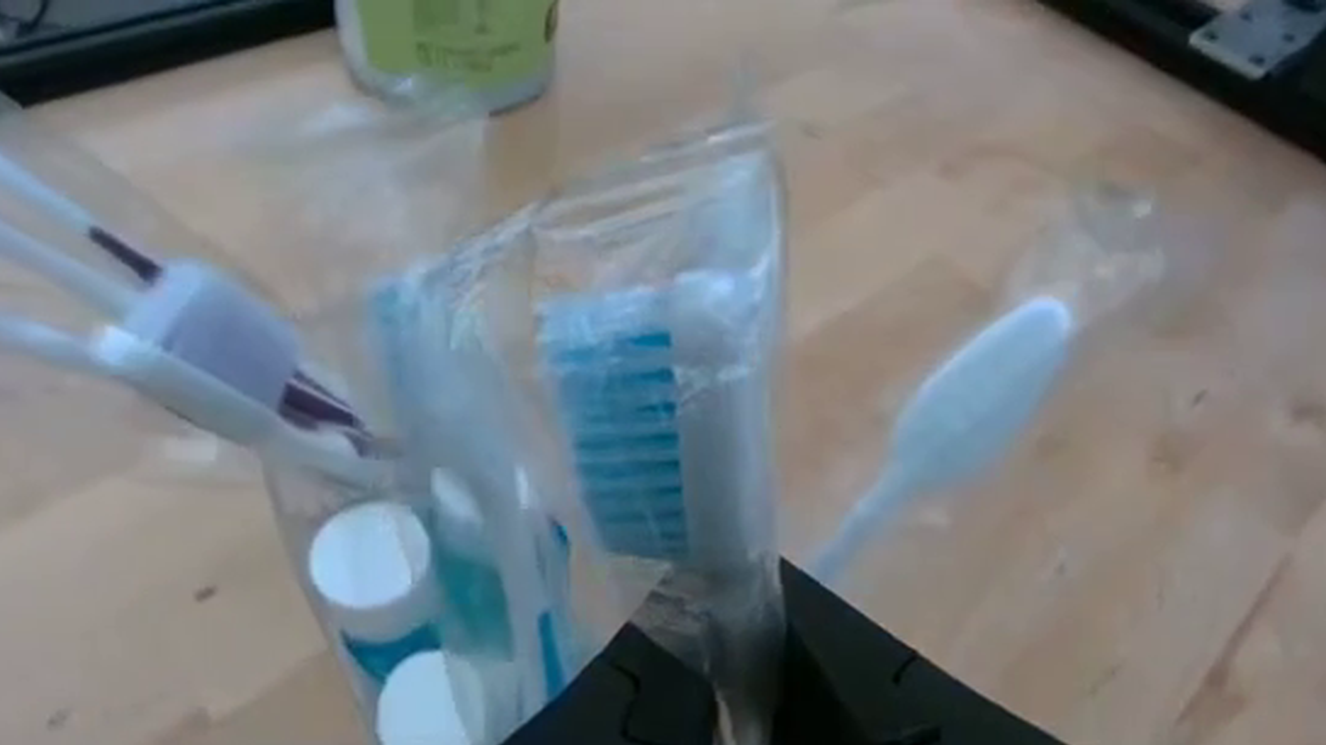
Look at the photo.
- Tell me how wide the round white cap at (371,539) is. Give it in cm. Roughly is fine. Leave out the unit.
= 2
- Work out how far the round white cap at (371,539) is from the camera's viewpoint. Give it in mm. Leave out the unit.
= 151
